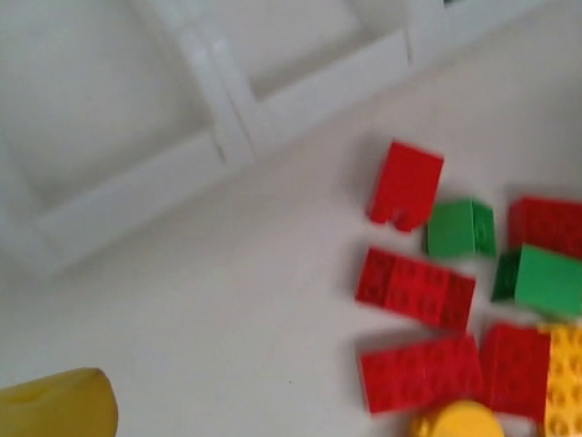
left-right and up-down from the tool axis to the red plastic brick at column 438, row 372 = Right: 1.5 inches and down: 4.9 inches.
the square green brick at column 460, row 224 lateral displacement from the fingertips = Right: 2.1 inches.
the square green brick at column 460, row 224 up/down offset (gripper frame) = Down: 2.4 inches.
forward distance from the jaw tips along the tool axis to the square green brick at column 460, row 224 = 7.2 inches.
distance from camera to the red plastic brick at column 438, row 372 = 10.6 inches.
